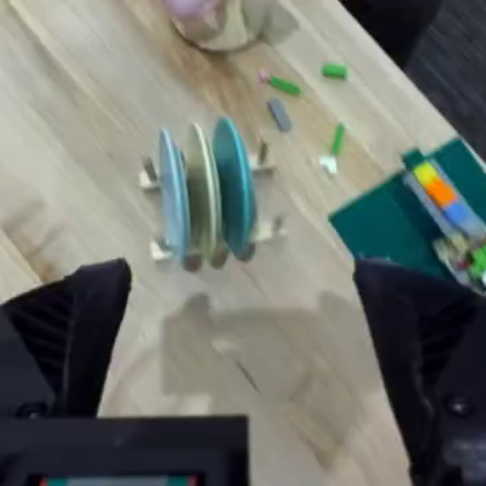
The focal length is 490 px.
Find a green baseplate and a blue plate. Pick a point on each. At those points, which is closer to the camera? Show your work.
Green baseplate: at (385, 227), depth ≈ 47.2 cm
Blue plate: at (228, 150), depth ≈ 38.6 cm
Compare the depths: 38.6 < 47.2
Answer: blue plate
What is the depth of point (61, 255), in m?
0.45
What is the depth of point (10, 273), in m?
0.45
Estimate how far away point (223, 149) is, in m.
0.40
